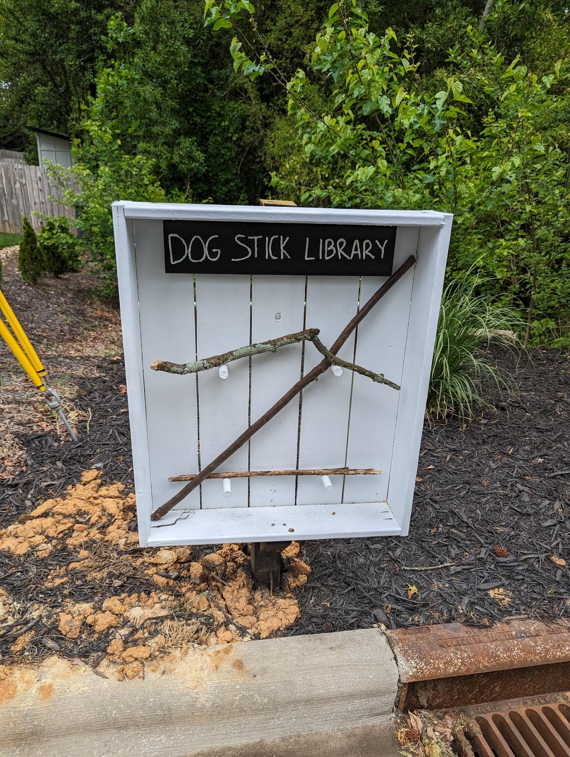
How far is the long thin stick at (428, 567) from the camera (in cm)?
225.6
